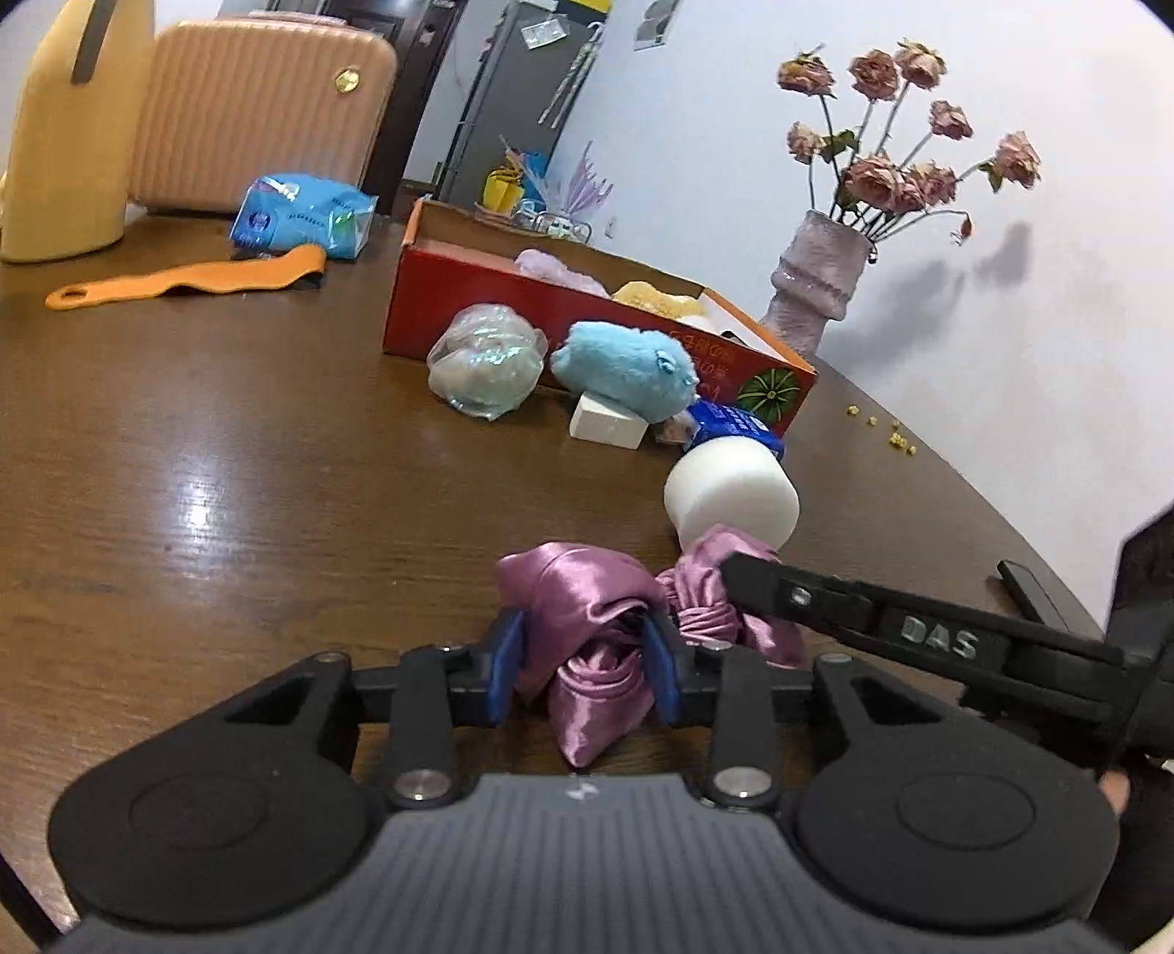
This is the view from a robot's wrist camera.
### In a y-up frame laid over the photo, is the y component of the offset vector from the fuzzy blue plush toward the bow positive or negative?
negative

### Assuming they are the same real size, which would fill more of this camera's frame, the bow or the matt foam cylinder seen at x=734, y=500?
the bow

### Suppose a haze effect is added that grows stronger toward the top of the picture; which of the bow or the fuzzy blue plush looks hazier?
the fuzzy blue plush

